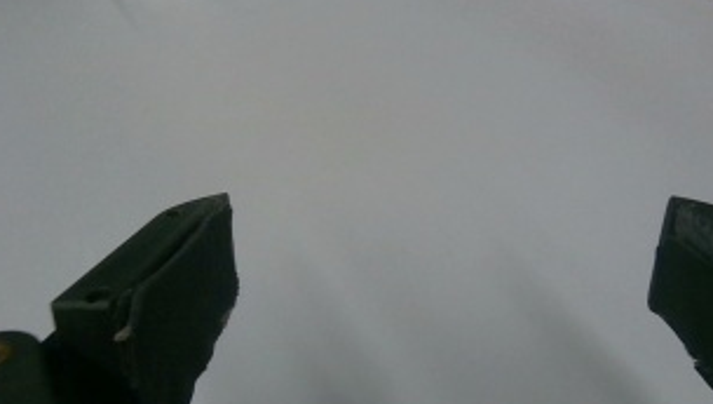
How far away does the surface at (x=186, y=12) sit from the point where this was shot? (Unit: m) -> ~0.341 metres
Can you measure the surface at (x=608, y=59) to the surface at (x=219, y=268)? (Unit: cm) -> ~29.6 centimetres
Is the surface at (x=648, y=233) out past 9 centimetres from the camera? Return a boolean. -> True
